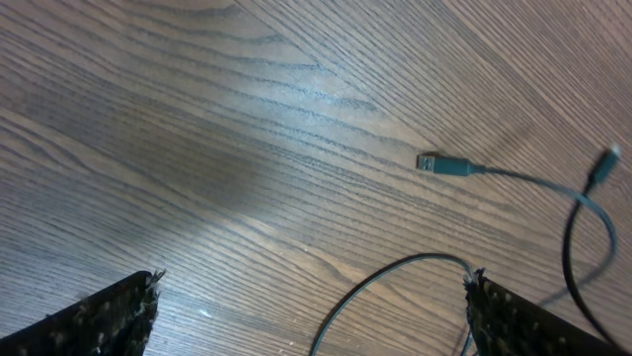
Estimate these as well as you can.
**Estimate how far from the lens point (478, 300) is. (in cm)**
Point (478, 300) sits about 9.1 centimeters away.

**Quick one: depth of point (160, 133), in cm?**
20.5 centimeters, roughly.

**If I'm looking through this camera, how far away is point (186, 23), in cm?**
Roughly 19.4 centimeters from the viewpoint.

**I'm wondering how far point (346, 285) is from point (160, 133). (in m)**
Estimated: 0.187 meters.

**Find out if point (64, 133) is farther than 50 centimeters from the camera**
No

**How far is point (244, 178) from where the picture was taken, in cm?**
I'd say 22.7 centimeters.

